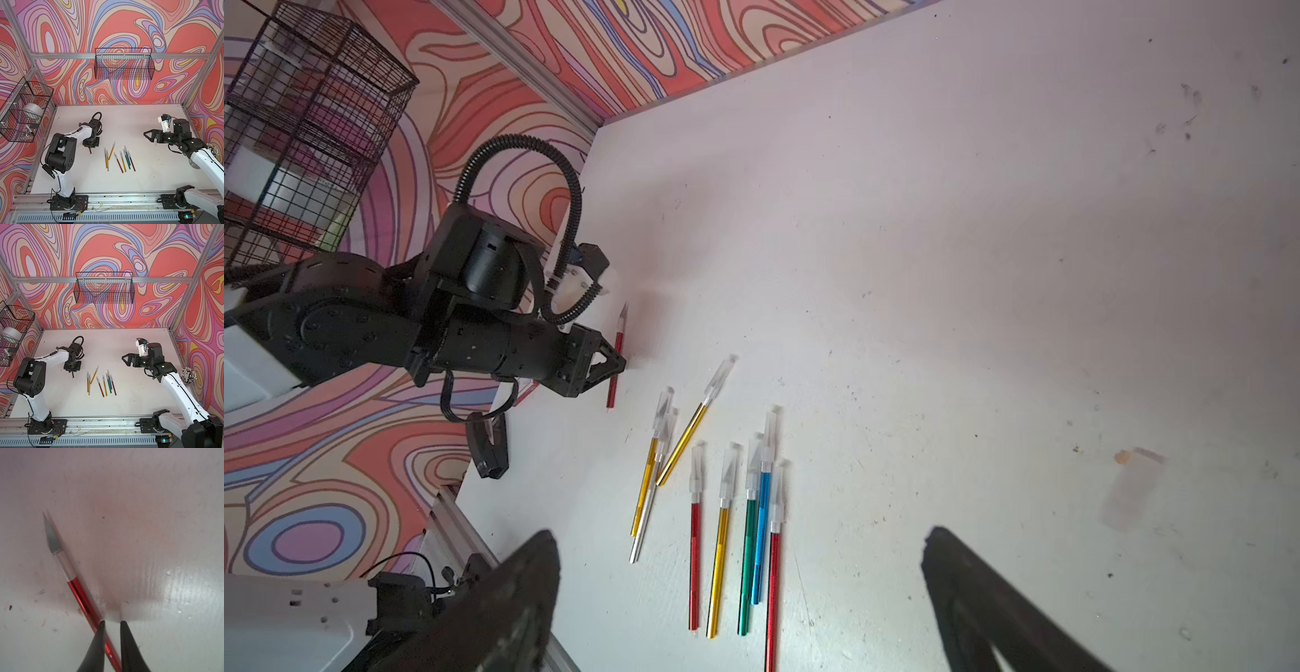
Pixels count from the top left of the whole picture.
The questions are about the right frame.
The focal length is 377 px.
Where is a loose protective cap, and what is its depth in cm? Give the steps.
Position in the image: (1130, 489)
Opposite edges: (1120, 530), (1142, 447)
Size in the image = √((1142 − 1120)² + (530 − 447)²) = 86 px
Real size ≈ 4.5 cm
Distance from the camera = focal length × real size / size in the image = 377 × 4.5 / 86 = 19.7 cm
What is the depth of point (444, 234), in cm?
28.7
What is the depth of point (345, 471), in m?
0.584
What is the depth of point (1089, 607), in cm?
20.4
